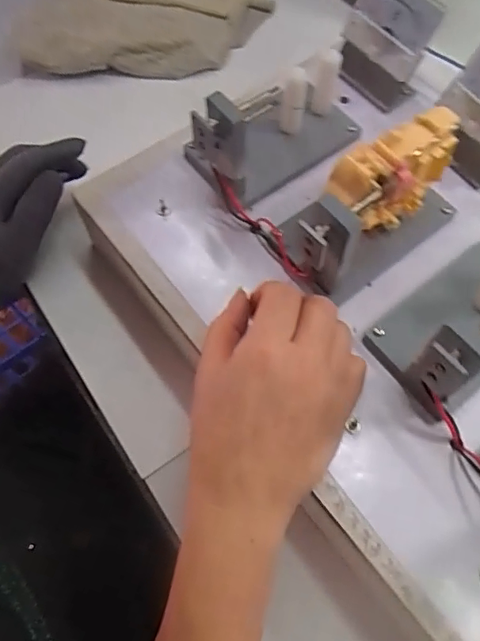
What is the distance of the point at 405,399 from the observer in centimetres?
31.5

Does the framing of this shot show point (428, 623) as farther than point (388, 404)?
No

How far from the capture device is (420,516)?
29.1 centimetres

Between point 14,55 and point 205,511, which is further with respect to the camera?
point 14,55

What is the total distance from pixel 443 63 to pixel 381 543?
344 mm

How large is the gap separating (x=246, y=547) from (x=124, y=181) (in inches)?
10.06

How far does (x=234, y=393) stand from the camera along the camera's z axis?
27.3 centimetres

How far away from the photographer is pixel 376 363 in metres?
0.324

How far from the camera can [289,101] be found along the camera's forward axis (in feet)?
1.187

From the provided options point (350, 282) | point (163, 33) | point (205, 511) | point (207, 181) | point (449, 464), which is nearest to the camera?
point (205, 511)

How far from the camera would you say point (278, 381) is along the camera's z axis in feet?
0.884

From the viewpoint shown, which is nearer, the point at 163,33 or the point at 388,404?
the point at 388,404

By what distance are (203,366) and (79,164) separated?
22.6 cm

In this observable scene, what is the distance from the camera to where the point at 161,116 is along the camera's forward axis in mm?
517

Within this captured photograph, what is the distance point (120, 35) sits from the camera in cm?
49.8

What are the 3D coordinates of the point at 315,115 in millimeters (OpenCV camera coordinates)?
(58, -157, 397)

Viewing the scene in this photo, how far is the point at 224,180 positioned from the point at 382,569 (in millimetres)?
249

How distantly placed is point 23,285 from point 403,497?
31.7cm

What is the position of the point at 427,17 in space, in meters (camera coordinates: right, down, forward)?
(0.131, -0.212, 0.356)

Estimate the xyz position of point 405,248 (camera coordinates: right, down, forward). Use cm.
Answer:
(11.3, -4.9, 35.6)

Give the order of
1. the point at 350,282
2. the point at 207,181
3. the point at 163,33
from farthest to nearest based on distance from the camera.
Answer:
the point at 163,33, the point at 207,181, the point at 350,282

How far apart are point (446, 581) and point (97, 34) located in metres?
0.531

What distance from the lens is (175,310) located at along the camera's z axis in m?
0.341
